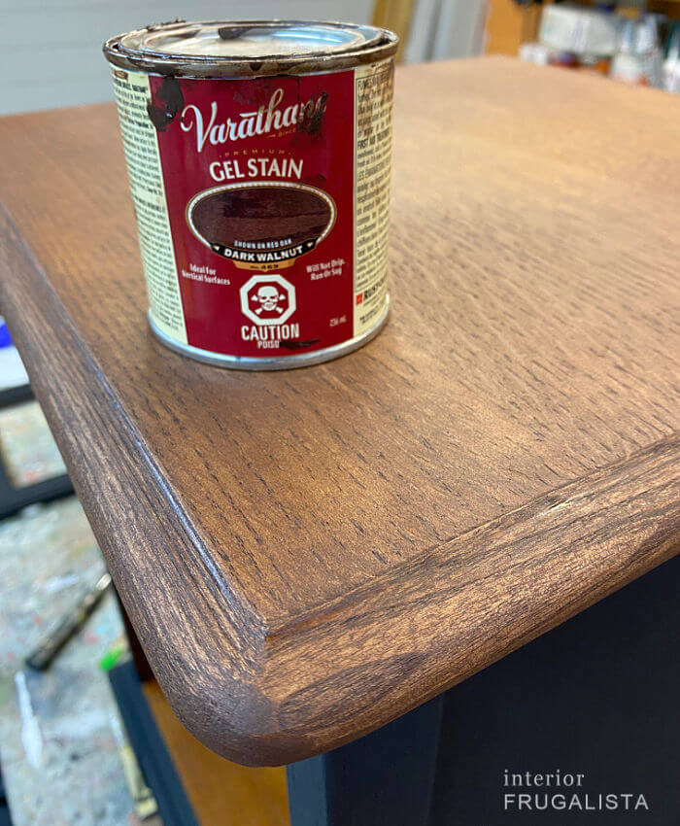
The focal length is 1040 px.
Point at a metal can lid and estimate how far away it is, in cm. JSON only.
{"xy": [250, 47], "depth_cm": 28.0}
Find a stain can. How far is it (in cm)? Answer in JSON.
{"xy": [258, 184], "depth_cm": 26.0}
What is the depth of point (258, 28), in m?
0.295
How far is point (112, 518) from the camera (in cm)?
25.3
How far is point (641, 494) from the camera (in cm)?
25.2
